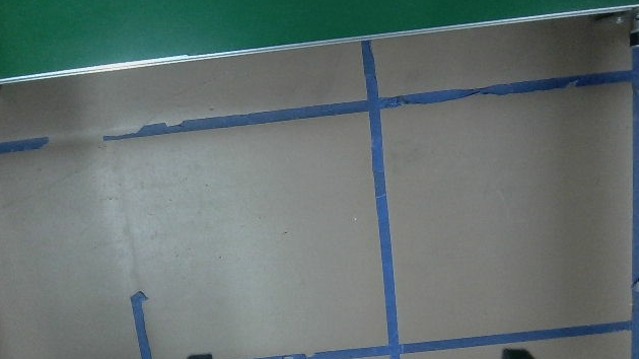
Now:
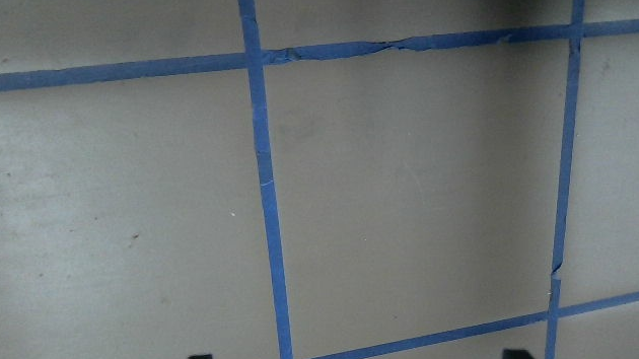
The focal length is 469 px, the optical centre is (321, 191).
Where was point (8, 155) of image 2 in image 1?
[208, 172]
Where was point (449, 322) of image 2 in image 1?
[535, 323]
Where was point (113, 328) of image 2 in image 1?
[264, 301]
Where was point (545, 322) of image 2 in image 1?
[629, 332]
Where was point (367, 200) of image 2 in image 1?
[460, 212]
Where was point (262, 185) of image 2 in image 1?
[377, 197]
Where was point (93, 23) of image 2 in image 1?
[268, 84]
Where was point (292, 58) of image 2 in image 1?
[401, 103]
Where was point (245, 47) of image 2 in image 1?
[368, 96]
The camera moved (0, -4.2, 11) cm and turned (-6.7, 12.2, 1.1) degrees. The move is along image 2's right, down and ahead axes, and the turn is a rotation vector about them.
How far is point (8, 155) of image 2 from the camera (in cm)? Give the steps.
Match in image 1: (208, 172)
Lens distortion: small
Corrected for the turn = (208, 172) rotated by (6.7, -12.2, -1.1) degrees = (92, 116)
Parallax in x = 92 - 8 = 84 px
Pixels from centre = 92 - 321 = -229 px
Depth = (focal length × move right - pixels from centre × move ahead) / parallax = (469 × 0 - (-229) × 11) / 84 = (0 - (-2519)) / 84 = 2519 / 84 = 30.0 cm
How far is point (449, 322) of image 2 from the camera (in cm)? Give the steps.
Match in image 1: (535, 323)
Lens distortion: small
Corrected for the turn = (535, 323) rotated by (6.7, -12.2, -1.1) degrees = (422, 256)
Parallax in y = 256 - 322 = -66 px
Pixels from centre = 256 - 191 = 65 px
Depth = (focal length × move down - pixels from centre × move ahead) / parallax = (469 × (-4.2) - 65 × 11) / (-66) = (-1969.8 - 715) / (-66) = -2684.8 / (-66) = 40.7 cm
